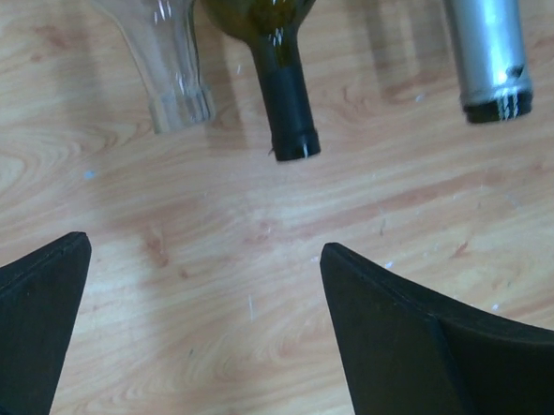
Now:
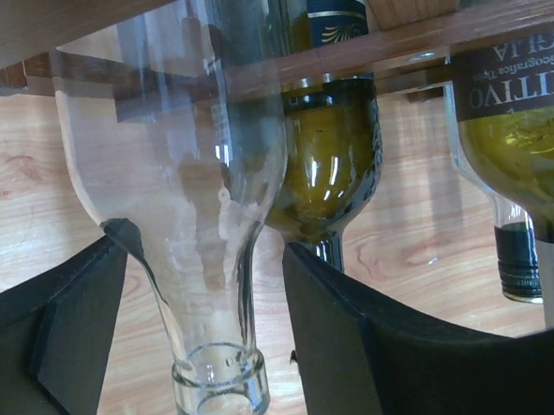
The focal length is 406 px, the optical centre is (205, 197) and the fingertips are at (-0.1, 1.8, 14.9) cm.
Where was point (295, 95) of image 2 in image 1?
out of view
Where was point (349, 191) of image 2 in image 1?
out of view
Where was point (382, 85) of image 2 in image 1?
out of view
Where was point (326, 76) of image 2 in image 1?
out of view
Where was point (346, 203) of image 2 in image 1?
[291, 6]
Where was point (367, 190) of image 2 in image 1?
out of view
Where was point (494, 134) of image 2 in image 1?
out of view
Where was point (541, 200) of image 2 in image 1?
out of view
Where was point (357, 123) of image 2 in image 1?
out of view
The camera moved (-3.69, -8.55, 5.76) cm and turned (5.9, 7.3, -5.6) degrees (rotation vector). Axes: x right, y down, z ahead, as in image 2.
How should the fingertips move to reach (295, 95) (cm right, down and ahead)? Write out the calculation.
Same point in image 1: out of view, so can't triangulate
Depth ≈ 17.5 cm
Right of the camera = (x - centre x) × depth / focal length = (295 - 205) × 17.5 / 406 = 3.9 cm
Down from the camera = (y - centre y) × depth / focal length = (95 - 197) × 17.5 / 406 = -4.4 cm
From the fingertips = (right, down, depth) - fingertips = (3.9, -4.4, 17.5) - (-0.1, 1.8, 14.9) = (4.0, -6.2, 2.6) cm
Between the fingers? no
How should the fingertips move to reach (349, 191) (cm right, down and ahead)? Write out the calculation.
Same point in image 1: out of view, so can't triangulate
Depth ≈ 18.7 cm
Right of the camera = (x - centre x) × depth / focal length = (349 - 205) × 18.7 / 406 = 6.6 cm
Down from the camera = (y - centre y) × depth / focal length = (191 - 197) × 18.7 / 406 = -0.3 cm
From the fingertips = (right, down, depth) - fingertips = (6.6, -0.3, 18.7) - (-0.1, 1.8, 14.9) = (6.7, -2.1, 3.8) cm
Between the fingers? no
